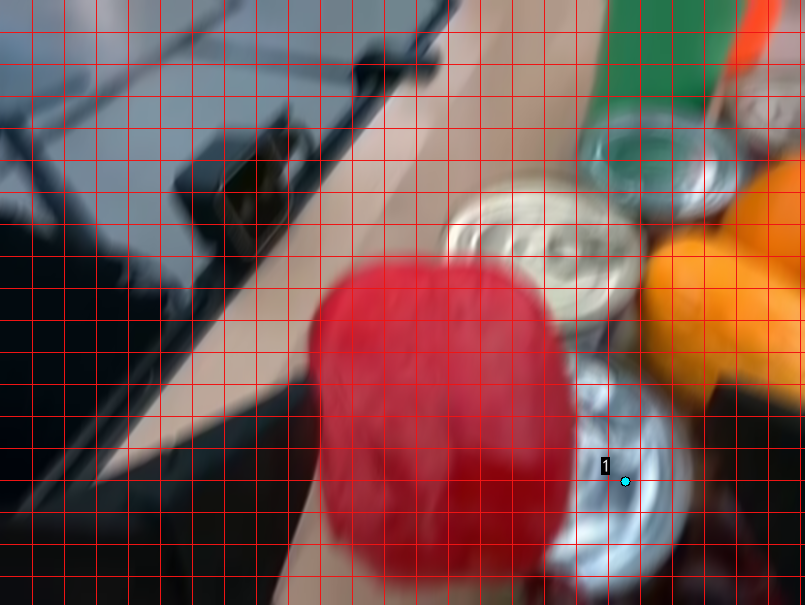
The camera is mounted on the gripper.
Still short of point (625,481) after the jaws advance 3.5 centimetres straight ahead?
yes
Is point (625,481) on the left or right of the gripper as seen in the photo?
right
